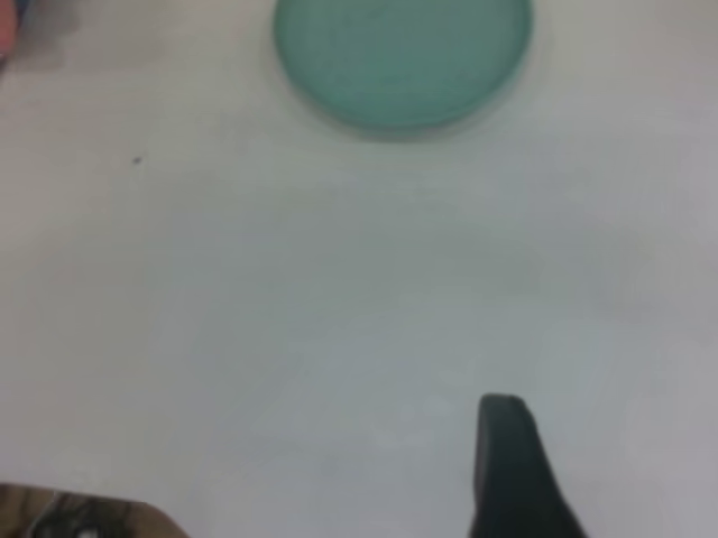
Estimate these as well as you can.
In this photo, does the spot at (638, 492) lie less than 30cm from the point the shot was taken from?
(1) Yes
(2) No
2
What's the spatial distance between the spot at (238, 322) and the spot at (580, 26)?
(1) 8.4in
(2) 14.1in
2
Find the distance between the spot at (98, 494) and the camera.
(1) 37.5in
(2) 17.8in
2
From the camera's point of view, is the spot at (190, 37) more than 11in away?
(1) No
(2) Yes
2
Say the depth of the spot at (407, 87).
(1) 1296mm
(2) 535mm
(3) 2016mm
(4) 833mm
2
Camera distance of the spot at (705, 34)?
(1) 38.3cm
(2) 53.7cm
2
